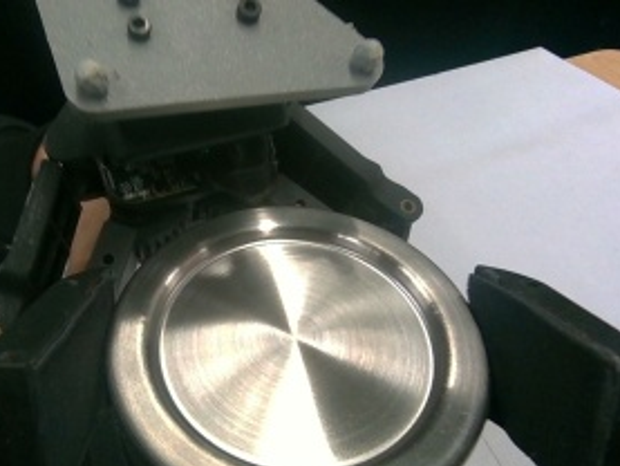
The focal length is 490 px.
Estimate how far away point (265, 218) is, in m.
0.10
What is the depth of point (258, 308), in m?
0.08
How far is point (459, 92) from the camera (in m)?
0.48
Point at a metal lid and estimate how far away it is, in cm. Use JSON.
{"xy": [298, 359], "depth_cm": 7.8}
